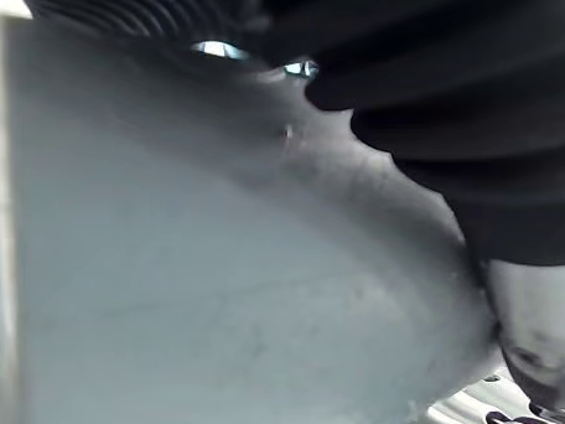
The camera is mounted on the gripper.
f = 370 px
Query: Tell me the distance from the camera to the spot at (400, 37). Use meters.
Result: Maybe 0.05 metres.
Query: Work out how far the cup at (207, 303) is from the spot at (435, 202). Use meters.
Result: I'd say 0.06 metres.
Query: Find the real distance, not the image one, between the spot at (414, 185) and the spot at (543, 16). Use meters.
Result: Just about 0.05 metres.
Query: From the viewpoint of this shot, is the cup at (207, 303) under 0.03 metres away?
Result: no
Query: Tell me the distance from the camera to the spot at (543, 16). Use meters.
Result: Its depth is about 0.05 metres.
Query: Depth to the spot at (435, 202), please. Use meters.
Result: The spot at (435, 202) sits about 0.09 metres away.
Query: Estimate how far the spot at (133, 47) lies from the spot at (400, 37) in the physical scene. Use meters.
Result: That's roughly 0.05 metres.
